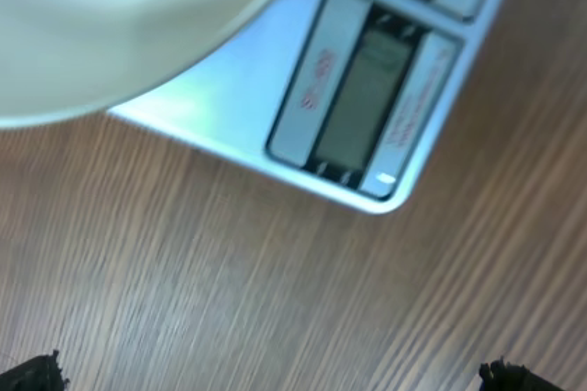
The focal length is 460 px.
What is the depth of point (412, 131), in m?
0.177
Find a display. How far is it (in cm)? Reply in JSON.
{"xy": [350, 133], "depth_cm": 17.5}
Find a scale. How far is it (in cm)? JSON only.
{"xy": [316, 101], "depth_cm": 17.0}
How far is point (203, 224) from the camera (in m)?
0.205
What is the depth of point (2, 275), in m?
0.215
